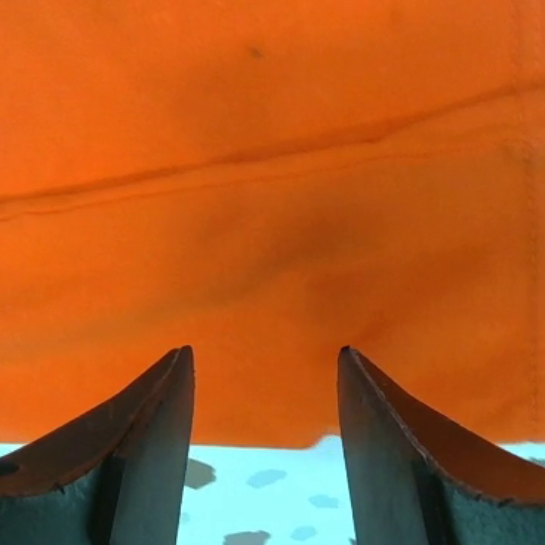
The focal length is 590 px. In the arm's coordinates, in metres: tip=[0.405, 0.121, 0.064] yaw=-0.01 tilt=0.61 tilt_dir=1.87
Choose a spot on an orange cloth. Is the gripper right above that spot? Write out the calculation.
Orange cloth: pixel (85, 151)
Going straight down, the gripper lands at: (294, 306)
Error right in the picture ≈ -0.069 m
Error up in the picture ≈ 0.049 m
Picture right, in the arm's axes = (cos(yaw), sin(yaw)) = (cos(-0.01), sin(-0.01)) = (1.000, -0.010)
Picture up, in the arm's axes = (-sin(yaw), cos(yaw)) = (0.010, 1.000)
Move = error right × picture right + error up × picture up = -0.069 × (1.000, -0.010) + 0.049 × (0.010, 1.000) = (-0.069, 0.050) m
New position = tip + move = (0.405, 0.121) + (-0.069, 0.050) = (0.336, 0.171) m
Distance to move = √((-0.069)² + 0.050²) = 0.085 m
Lined up (within 0.02 m)? 0.085 ≥ 0.02, so no
